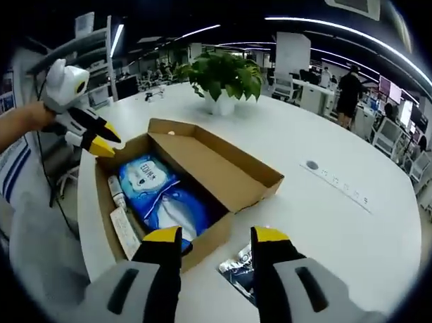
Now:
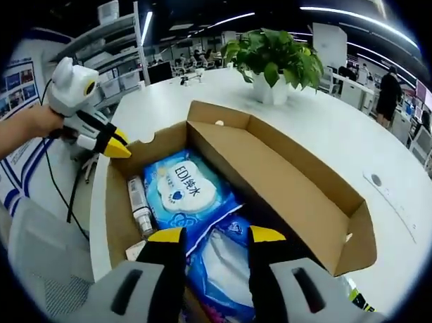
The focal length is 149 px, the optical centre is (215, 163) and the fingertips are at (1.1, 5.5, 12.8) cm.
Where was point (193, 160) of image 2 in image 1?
[152, 160]
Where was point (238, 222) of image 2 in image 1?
[179, 191]
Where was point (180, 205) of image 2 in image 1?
[143, 186]
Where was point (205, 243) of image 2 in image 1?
[159, 205]
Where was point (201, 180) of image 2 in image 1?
[157, 171]
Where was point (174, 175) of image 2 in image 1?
[140, 170]
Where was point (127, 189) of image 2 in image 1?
[107, 183]
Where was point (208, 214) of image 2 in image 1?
[160, 188]
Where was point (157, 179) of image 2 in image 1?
[128, 174]
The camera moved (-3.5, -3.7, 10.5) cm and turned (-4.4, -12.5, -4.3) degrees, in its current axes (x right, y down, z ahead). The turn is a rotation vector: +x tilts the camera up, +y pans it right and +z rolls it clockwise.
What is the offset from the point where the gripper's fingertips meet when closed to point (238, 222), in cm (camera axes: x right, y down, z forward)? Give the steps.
In image 1: (179, 191)
Lens distortion: small
With the camera's turn undone = (179, 191) rotated by (4.4, 12.5, 4.3) degrees = (211, 177)
Parallax in y = 177 − 222 = -45 px
Pixels from centre = 177 − 163 = 14 px
Depth = (focal length × move down − pixels from centre × move ahead) ÷ parallax = (149 × (-3.7) − 14 × 10.5) ÷ (-45) = (-551.3 − 147) ÷ (-45) = -698.3 ÷ (-45) = 15.5 cm
Right of the camera ≈ 2.6 cm
Down from the camera ≈ 6.6 cm
Offset = (right, down, depth) − fingertips = (2.6, 6.6, 15.5) − (1.1, 5.5, 12.8) = (1.5, 1.1, 2.7) cm
Is that point where the fingertips would close? no
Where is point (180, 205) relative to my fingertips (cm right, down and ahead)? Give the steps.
In image 1: (143, 186)
Lens distortion: small
With the camera's turn undone = (143, 186) rotated by (4.4, 12.5, 4.3) degrees = (179, 169)
Parallax in y = 169 − 205 = -36 px
Pixels from centre = 169 − 163 = 6 px
Depth = (focal length × move down − pixels from centre × move ahead) ÷ parallax = (149 × (-3.7) − 6 × 10.5) ÷ (-36) = (-551.3 − 63) ÷ (-36) = -614.3 ÷ (-36) = 17.1 cm
Right of the camera ≈ -4.3 cm
Down from the camera ≈ 5.1 cm
Offset = (right, down, depth) − fingertips = (-4.3, 5.1, 17.1) − (1.1, 5.5, 12.8) = (-5.4, -0.4, 4.3) cm
Is that point where the fingertips would close? no
